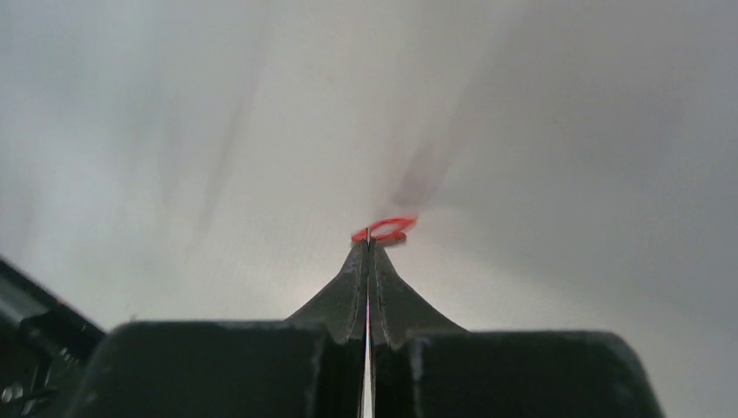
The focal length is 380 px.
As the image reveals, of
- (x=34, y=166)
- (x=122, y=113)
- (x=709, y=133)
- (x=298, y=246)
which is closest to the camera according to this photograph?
(x=709, y=133)

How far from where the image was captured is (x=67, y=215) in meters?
0.287

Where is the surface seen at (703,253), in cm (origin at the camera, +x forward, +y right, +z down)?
(16.6, 14.8, 2.0)

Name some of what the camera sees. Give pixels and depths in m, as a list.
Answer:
- small red oblong plastic tag (383, 229): 0.210 m

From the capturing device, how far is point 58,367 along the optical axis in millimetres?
297

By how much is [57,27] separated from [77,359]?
10.05 inches

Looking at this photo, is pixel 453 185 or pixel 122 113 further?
pixel 122 113

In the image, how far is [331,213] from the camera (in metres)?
0.220

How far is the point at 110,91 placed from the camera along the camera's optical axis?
0.872 ft

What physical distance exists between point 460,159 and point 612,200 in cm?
7.3

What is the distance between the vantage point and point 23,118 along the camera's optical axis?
11.62 inches

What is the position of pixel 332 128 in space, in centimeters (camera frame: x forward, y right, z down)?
(21.6, -2.3, -4.6)

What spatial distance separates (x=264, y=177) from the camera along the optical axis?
0.232 meters

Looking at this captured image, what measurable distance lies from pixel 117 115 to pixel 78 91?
0.140ft

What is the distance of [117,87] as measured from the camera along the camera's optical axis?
0.867 ft

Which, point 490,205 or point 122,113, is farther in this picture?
point 122,113

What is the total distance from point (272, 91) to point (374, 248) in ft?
0.453

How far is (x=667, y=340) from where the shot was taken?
0.172 meters
